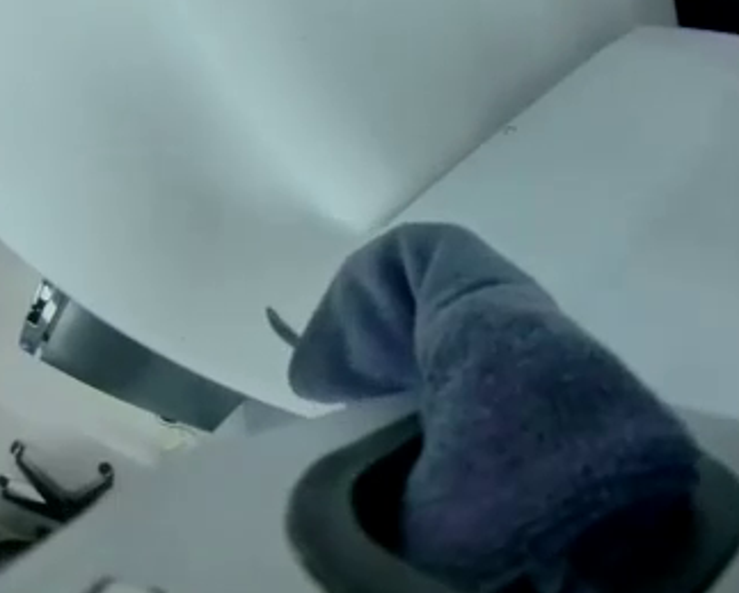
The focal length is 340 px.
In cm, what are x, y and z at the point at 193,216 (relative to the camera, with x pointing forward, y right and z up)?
(18.8, -9.6, 3.9)

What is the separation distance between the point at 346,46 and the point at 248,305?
163mm

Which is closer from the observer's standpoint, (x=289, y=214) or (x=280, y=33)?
(x=280, y=33)

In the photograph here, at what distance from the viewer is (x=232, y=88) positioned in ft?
0.51

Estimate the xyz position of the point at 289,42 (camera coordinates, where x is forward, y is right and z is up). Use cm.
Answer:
(14.7, -4.8, 11.9)

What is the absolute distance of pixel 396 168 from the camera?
0.671 feet

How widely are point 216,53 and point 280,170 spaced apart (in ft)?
0.22

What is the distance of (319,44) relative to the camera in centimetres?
15.1

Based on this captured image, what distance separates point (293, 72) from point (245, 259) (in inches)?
4.26

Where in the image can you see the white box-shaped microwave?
(735,191)

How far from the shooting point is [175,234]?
0.19m

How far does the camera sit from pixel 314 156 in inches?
7.37

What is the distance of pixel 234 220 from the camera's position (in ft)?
0.65

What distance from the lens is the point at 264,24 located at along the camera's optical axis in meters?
0.14

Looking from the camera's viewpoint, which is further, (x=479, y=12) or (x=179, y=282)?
(x=179, y=282)

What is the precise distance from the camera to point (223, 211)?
0.627 ft

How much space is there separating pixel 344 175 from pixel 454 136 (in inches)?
2.95

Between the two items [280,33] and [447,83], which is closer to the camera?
[280,33]
